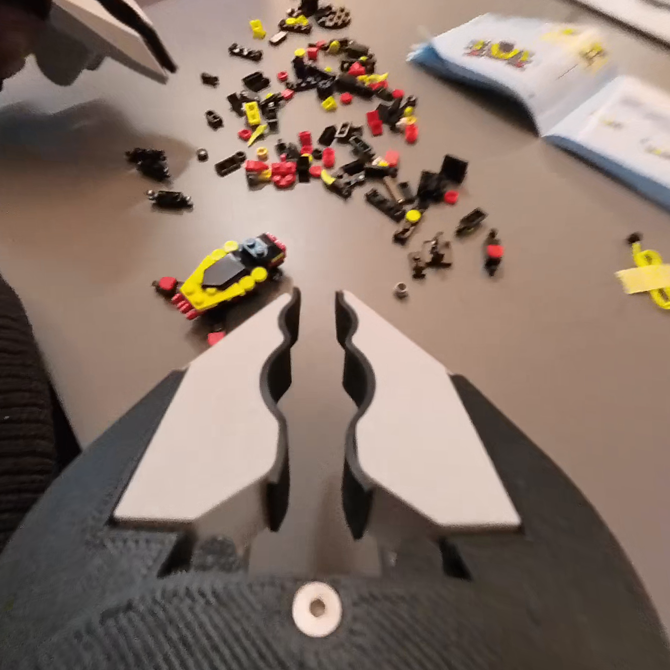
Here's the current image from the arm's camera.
- the yellow brick car at (226, 272) distance from lens (millimetres): 207
- the spot at pixel (623, 205) depth (from camera) (millimetres): 263
- nearest pick (the spot at pixel (431, 344), the spot at pixel (172, 136)): spot at pixel (431, 344)
- the tabletop at (569, 421) z-depth (millimetres): 199
